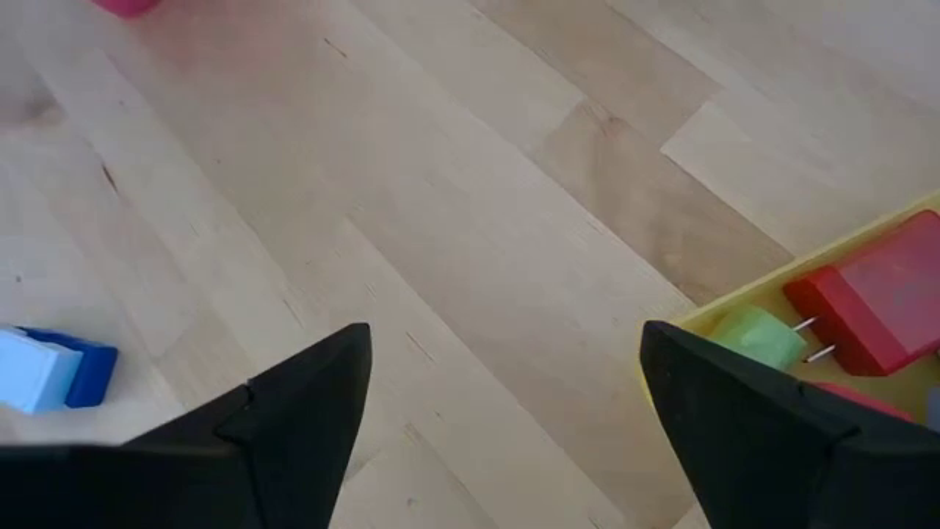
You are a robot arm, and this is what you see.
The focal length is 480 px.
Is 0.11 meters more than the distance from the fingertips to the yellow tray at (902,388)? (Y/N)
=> N
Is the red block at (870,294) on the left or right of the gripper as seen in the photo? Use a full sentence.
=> The side of the gripper that the red block at (870,294) is on is the right.
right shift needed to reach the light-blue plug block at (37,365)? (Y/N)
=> N
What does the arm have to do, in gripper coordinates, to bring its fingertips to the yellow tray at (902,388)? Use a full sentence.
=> The TCP reaches the yellow tray at (902,388) after a tool-frame translation of 0.172 meters to the right, 0.063 meters down and 0.073 meters forward.
